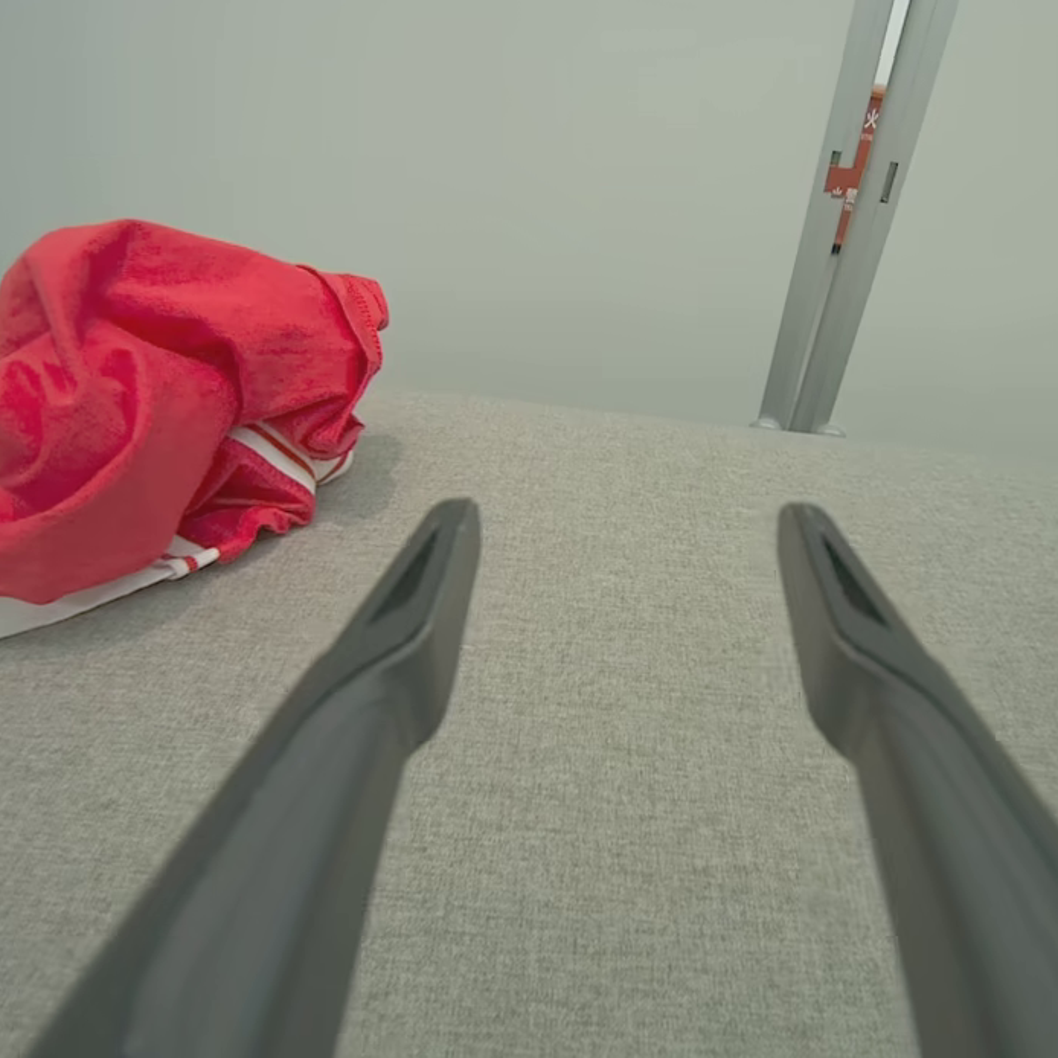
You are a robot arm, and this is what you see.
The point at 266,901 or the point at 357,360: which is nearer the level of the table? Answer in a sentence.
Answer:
The one that's lower is the point at 357,360.
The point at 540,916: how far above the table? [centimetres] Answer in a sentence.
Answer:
Relative to the table, the height of the point at 540,916 is 0.0 cm.
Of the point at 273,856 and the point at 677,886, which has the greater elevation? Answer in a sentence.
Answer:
The one that's higher is the point at 273,856.
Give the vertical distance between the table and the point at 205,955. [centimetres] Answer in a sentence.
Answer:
The point at 205,955 is 13.9 cm above the table.
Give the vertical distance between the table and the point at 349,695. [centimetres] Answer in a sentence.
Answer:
Measured up from the table, the point at 349,695 is at 13.9 cm.
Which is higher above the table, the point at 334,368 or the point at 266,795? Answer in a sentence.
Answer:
The one that's higher is the point at 266,795.
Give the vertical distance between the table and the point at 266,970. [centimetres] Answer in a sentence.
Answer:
The point at 266,970 is 13.7 cm above the table.
